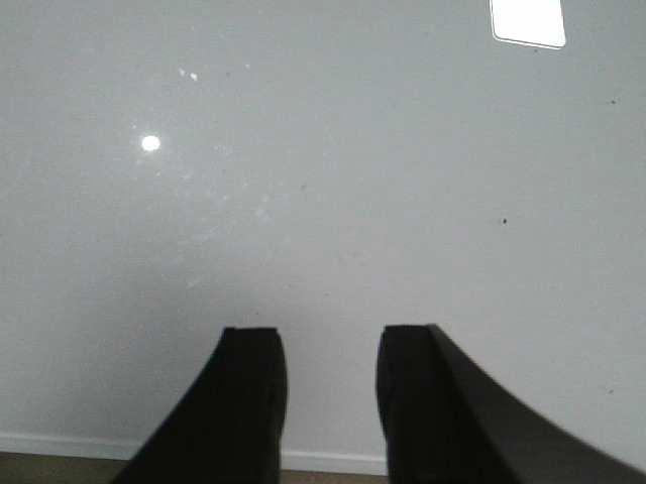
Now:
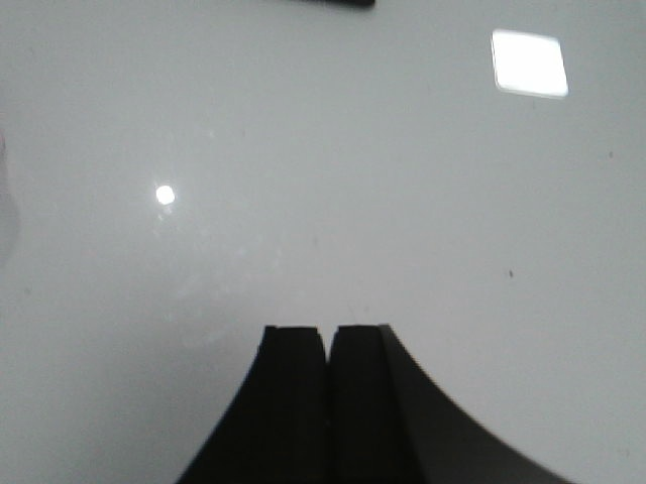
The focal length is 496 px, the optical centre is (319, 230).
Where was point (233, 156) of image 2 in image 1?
[217, 99]
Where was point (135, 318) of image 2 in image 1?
[115, 262]
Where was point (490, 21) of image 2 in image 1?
out of view
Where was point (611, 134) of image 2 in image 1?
[605, 87]
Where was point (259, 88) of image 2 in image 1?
[245, 27]
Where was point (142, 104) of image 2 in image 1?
[120, 40]
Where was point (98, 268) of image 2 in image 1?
[75, 211]
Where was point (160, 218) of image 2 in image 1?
[139, 162]
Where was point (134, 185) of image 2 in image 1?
[112, 126]
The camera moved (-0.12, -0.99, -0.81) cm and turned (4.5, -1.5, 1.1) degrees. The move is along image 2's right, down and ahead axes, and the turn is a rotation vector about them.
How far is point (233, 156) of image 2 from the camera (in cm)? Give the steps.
Same point in image 1: (217, 99)
Lens distortion: small
With the camera's turn undone = (217, 99) rotated by (-4.5, 1.5, -1.1) degrees = (230, 142)
Parallax in y = 142 - 156 = -14 px
Pixels from centre = 142 - 230 = -88 px
Depth = (focal length * move down - pixels from centre * move ahead) / parallax = (496 * (-0.99) - (-88) * (-0.81)) / (-14) = (-491.04 - 71.28) / (-14) = -562.32 / (-14) = 40.2 cm
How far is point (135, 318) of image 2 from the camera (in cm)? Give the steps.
Same point in image 1: (115, 262)
Lens distortion: small
With the camera's turn undone = (115, 262) rotated by (-4.5, 1.5, -1.1) degrees = (129, 305)
Parallax in y = 305 - 318 = -13 px
Pixels from centre = 305 - 230 = 75 px
Depth = (focal length * move down - pixels from centre * move ahead) / parallax = (496 * (-0.99) - 75 * (-0.81)) / (-13) = (-491.04 - (-60.75)) / (-13) = -430.29 / (-13) = 33.1 cm
